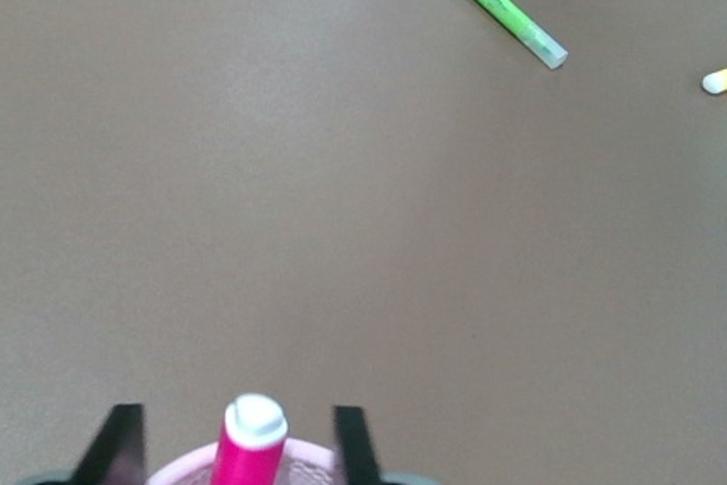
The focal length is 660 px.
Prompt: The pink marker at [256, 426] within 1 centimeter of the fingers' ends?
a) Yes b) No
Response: b) No

